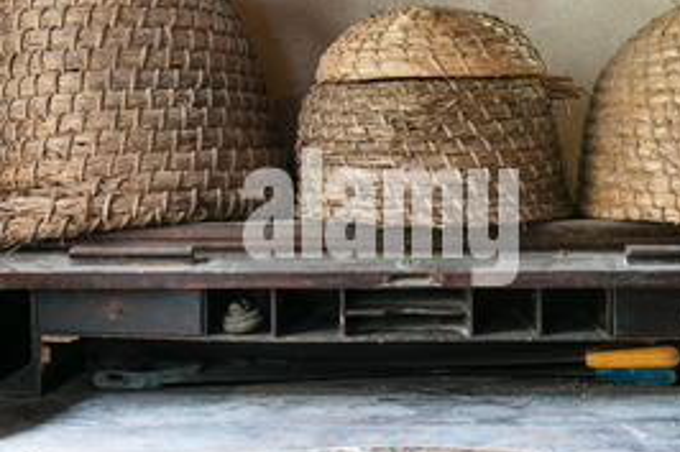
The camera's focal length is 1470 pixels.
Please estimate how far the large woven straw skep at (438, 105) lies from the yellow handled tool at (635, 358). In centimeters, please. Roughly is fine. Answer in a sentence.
Measured in 3D, the distance from the large woven straw skep at (438, 105) to the yellow handled tool at (635, 358) is 39 centimeters.
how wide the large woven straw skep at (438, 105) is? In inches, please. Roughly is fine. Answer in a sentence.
To fit around the large woven straw skep at (438, 105), the fingers should spread 11 inches.
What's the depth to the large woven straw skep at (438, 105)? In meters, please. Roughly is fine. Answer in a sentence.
Measured from the camera, the large woven straw skep at (438, 105) is 1.63 meters away.
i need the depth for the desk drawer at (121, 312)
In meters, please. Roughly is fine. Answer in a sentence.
From where the picture was taken, the desk drawer at (121, 312) is about 1.64 meters away.
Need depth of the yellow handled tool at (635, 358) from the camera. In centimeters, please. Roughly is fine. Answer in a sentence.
Along the camera's viewing axis, the yellow handled tool at (635, 358) is 174 centimeters out.
